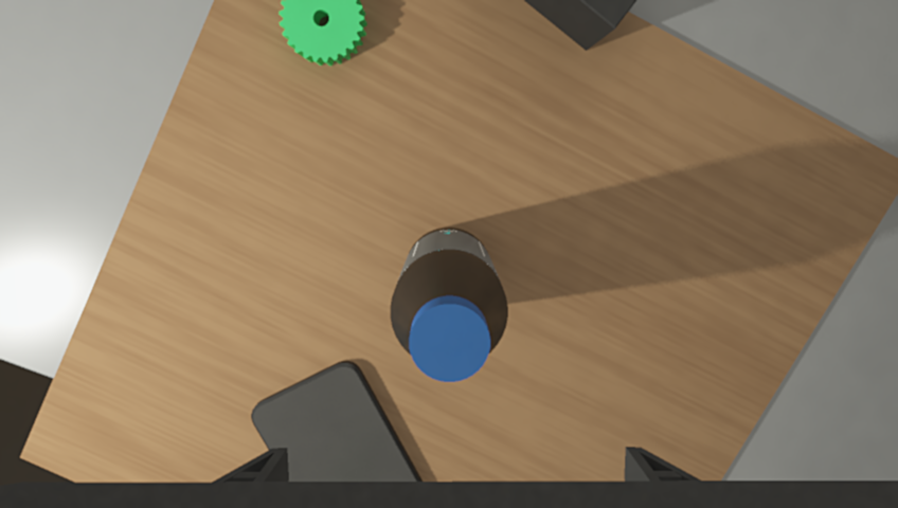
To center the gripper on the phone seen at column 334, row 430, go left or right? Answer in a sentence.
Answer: The lateral correction needed for the phone seen at column 334, row 430 is to the left.
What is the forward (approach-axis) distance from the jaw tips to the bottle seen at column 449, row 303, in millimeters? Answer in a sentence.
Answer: For the fingertips to be even with the bottle seen at column 449, row 303, the arm must advance 106 mm.
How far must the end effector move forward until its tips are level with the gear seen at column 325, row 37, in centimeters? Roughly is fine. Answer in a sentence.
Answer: In the gripper's forward direction, the gap from the tips to the gear seen at column 325, row 37 measures 24 cm.
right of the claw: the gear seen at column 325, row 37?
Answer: No.
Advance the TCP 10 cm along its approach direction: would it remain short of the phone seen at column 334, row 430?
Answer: Yes.
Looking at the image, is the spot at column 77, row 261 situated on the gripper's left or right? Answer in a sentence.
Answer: Measured against the claw, the spot at column 77, row 261 lies left.
